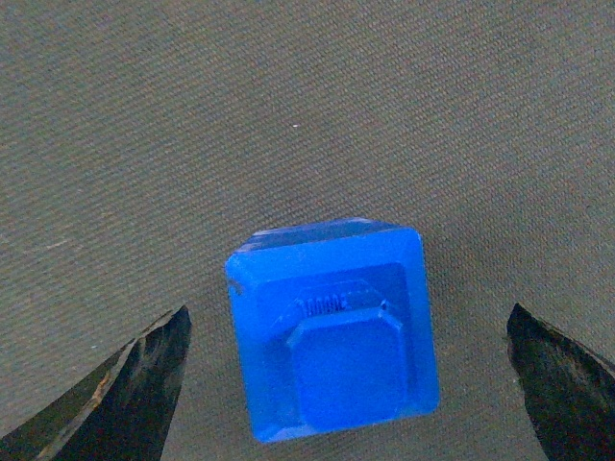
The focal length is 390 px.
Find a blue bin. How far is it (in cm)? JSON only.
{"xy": [330, 302], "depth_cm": 8.4}
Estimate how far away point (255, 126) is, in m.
0.16
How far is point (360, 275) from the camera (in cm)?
8.5
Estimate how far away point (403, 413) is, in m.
0.09
